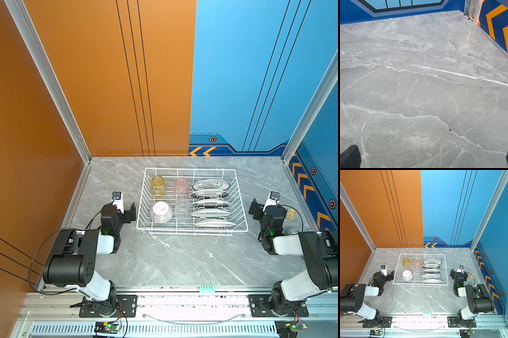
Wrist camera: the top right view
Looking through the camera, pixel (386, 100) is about 9 inches away.
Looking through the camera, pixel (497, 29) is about 15 inches away.
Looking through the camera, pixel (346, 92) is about 10 inches away.
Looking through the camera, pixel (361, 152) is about 7 inches away.
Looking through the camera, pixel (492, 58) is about 11 inches away.
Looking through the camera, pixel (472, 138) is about 7 inches away.
